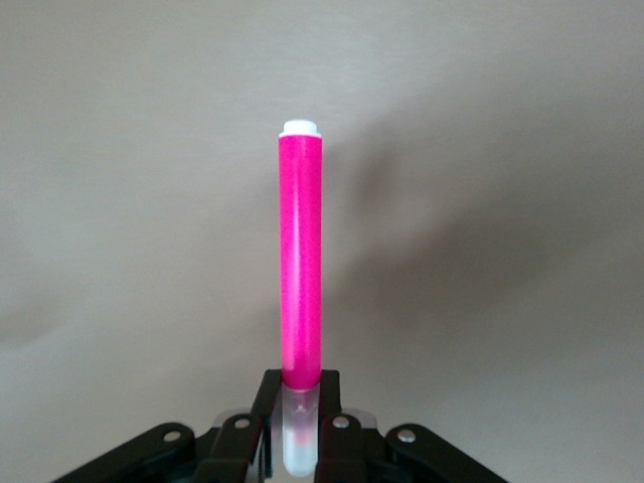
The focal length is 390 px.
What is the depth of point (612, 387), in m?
0.236
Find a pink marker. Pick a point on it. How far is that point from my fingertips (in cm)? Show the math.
Where the fingertips would meet: pixel (300, 393), depth ≈ 16.4 cm
Pink marker: pixel (300, 140), depth ≈ 12.7 cm
Forward = object depth − fingertip depth = 12.7 − 16.4 = -3.7 cm
Right of the fingertips ≈ 0.2 cm
Down from the fingertips ≈ -9.6 cm
Straight-line distance = √(forward² + right² + down²) = √((-3.7)² + 0.2² + (-9.6)²) = 10.3 cm
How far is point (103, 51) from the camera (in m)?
0.202
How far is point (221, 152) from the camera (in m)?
0.214
